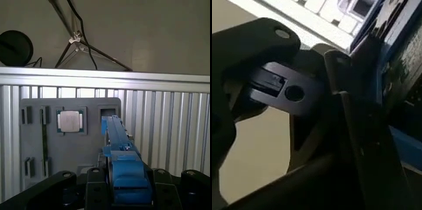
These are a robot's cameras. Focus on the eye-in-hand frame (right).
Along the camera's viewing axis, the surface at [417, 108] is 0.11 m out.
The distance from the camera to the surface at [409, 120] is 0.12 m.
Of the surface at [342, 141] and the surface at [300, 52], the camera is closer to the surface at [342, 141].
